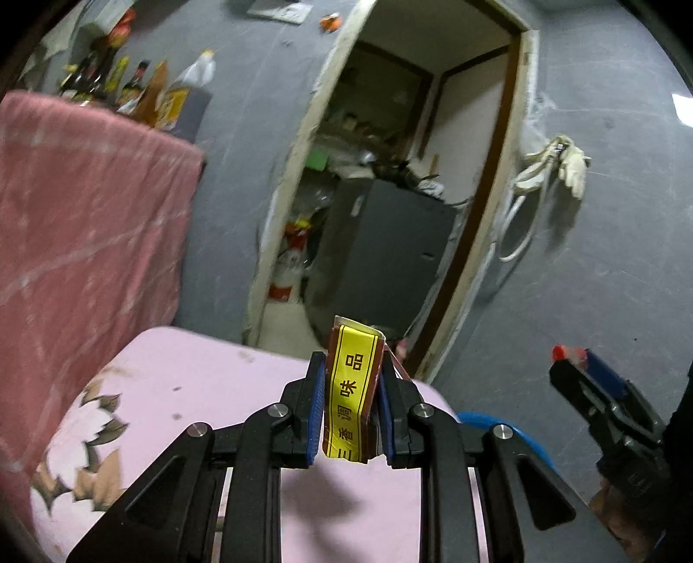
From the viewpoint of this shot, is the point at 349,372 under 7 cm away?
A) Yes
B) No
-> B)
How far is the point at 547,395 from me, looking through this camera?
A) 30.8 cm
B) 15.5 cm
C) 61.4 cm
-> C)
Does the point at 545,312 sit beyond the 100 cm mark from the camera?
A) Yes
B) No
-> B)
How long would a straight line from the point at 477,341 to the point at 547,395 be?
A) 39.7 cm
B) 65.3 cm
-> A)
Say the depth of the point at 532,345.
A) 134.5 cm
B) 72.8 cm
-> B)
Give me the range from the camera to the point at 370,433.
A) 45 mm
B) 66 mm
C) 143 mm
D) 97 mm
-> D)
